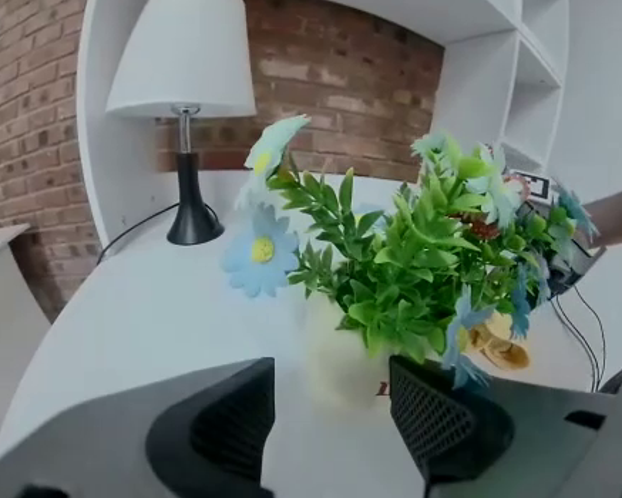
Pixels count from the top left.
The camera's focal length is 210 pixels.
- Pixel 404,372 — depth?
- In camera coordinates, pixel 404,372 has a depth of 7.6 cm.
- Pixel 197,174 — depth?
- In camera coordinates, pixel 197,174 has a depth of 32.3 cm.
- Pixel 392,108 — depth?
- In camera coordinates, pixel 392,108 has a depth of 54.7 cm.
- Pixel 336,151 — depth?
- In camera coordinates, pixel 336,151 has a depth of 58.1 cm.
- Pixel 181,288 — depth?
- In camera coordinates, pixel 181,288 has a depth of 24.3 cm.
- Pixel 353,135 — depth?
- In camera coordinates, pixel 353,135 has a depth of 56.9 cm.
